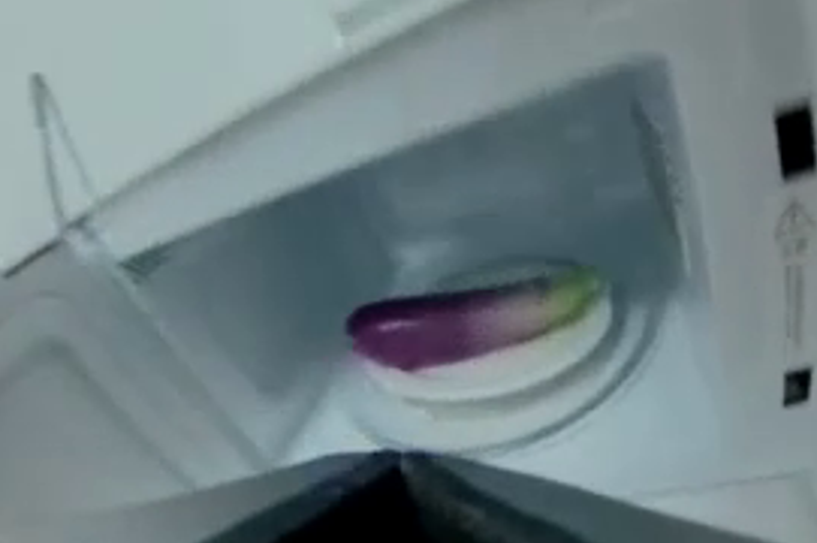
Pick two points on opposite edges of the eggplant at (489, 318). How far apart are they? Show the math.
Real size ≈ 16.0 cm
Opposite edges: (353, 343), (596, 299)
Size in pixels = √((596 − 353)² + (343 − 299)²) = 247 px
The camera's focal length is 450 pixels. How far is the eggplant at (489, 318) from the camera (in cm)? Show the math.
Distance = focal length × real size ÷ size in pixels = 450 × 16.0 ÷ 247 = 29.1 cm
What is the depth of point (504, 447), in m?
0.238
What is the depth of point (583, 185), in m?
0.387
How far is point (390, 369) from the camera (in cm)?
30.4
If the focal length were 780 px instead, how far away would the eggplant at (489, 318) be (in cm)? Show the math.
Distance = focal length × real size ÷ size in pixels = 780 × 16.0 ÷ 247 = 50.5 cm
